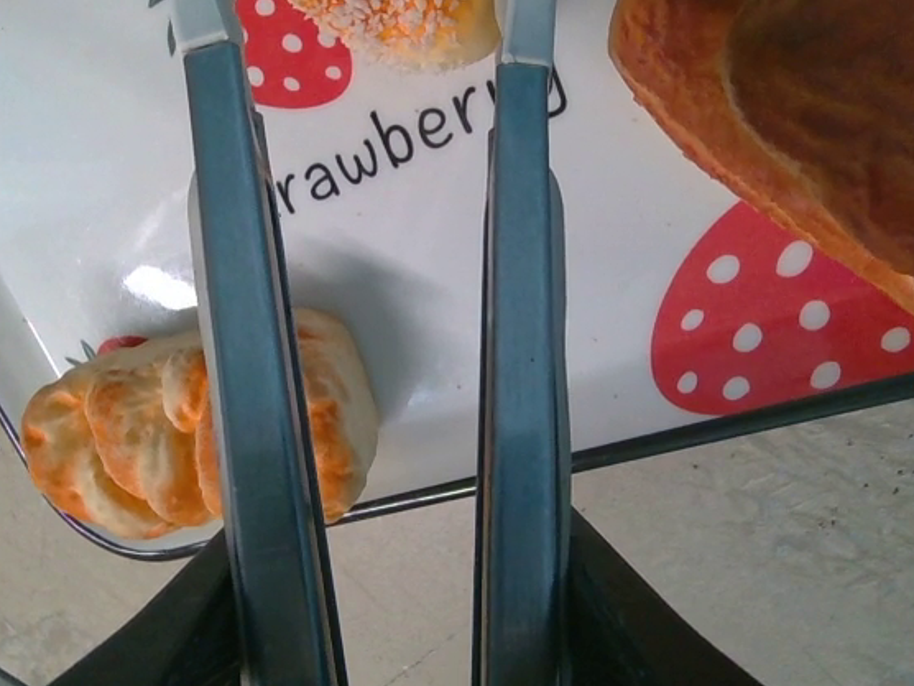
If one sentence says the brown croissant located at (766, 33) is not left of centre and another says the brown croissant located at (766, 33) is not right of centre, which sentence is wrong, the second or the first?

the second

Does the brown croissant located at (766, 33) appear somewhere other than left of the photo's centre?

yes

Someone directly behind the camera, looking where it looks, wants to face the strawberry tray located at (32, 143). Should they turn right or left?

left

